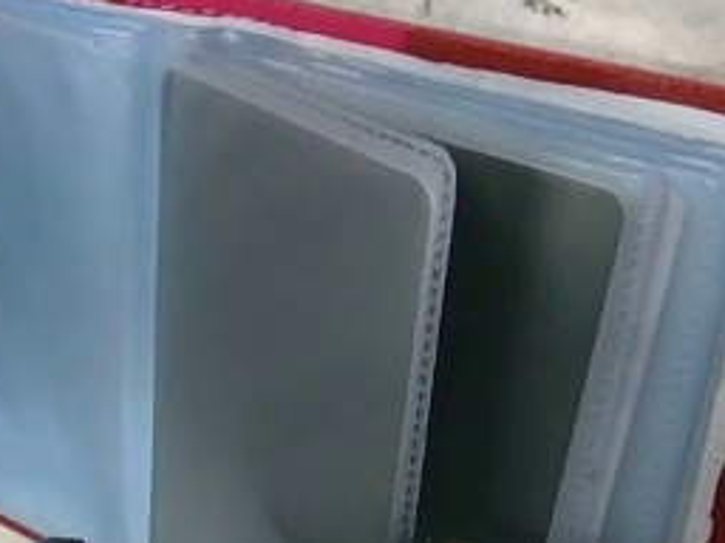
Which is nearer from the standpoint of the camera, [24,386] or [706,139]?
[706,139]

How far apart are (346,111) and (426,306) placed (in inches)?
1.14

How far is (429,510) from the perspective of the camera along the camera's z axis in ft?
0.516

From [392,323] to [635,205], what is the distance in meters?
0.030

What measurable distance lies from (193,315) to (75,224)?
2.9cm

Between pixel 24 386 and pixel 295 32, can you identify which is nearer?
pixel 295 32

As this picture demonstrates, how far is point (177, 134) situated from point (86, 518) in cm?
7.4

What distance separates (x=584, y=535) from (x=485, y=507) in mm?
13

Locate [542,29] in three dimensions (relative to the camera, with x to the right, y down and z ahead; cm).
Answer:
(2.1, -2.8, 14.8)

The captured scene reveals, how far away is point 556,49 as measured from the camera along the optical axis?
147mm

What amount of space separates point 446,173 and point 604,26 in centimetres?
2.7

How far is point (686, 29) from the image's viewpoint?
0.139 m

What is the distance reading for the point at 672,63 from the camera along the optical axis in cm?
14.1

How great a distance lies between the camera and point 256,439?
0.530 feet

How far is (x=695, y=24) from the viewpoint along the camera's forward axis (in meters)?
0.139

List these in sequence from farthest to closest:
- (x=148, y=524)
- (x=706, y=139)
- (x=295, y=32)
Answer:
(x=148, y=524)
(x=295, y=32)
(x=706, y=139)

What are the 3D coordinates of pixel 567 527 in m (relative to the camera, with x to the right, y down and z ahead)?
(0.025, 0.031, 0.148)

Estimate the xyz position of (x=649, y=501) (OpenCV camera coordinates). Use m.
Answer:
(0.034, 0.028, 0.145)

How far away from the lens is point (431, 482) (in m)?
0.156

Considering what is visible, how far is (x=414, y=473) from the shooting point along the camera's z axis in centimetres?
14.7

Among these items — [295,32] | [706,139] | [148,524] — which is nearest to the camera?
[706,139]

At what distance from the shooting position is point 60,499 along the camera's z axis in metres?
0.204
